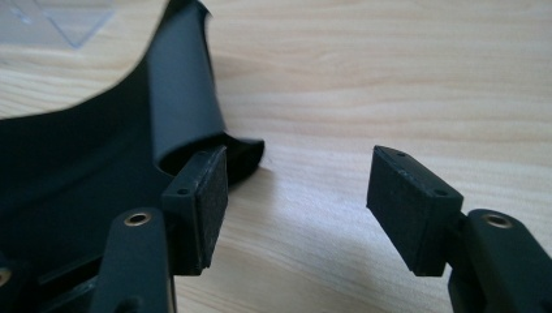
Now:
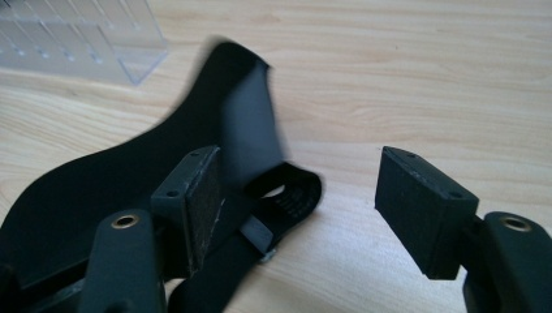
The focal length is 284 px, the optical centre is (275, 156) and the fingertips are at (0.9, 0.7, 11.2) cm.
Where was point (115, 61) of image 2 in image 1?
[49, 25]
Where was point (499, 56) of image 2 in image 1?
out of view
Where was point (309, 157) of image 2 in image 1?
[267, 109]
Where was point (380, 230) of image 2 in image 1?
[346, 183]
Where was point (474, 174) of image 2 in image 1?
[452, 114]
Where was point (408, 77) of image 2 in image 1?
[379, 17]
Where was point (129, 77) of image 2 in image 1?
[68, 40]
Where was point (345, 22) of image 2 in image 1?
out of view
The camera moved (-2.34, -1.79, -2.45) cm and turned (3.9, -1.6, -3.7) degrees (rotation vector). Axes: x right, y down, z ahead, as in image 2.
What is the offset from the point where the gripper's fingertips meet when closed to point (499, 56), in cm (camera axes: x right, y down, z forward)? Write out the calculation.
In image 1: out of view, so can't triangulate
Depth ~ 25.2 cm
Right of the camera ~ 20.1 cm
Down from the camera ~ -8.9 cm
Offset = (right, down, depth) - fingertips = (20.1, -8.9, 25.2) - (0.9, 0.7, 11.2) = (19.2, -9.6, 14.0) cm
Between the fingers? no
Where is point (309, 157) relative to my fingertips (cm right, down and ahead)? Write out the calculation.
In image 1: (267, 109)
Lens distortion: small
Corrected for the turn = (267, 109) rotated by (-3.9, 1.6, 3.7) degrees = (277, 129)
Shift in x = 277 - 309 = -32 px
Pixels from centre = 277 - 275 = 2 px
Depth = (focal length * move right - pixels from centre * move ahead) / shift = (284 * (-2.34) - 2 * (-2.45)) / (-32) = (-664.56 - (-4.9)) / (-32) = -659.66 / (-32) = 20.6 cm
Right of the camera = (x - centre x) * depth / focal length = (309 - 275) * 20.6 / 284 = 2.5 cm
Down from the camera = (y - centre y) * depth / focal length = (157 - 156) * 20.6 / 284 = 0.1 cm
Offset = (right, down, depth) - fingertips = (2.5, 0.1, 20.6) - (0.9, 0.7, 11.2) = (1.6, -0.6, 9.4) cm
Between the fingers? no
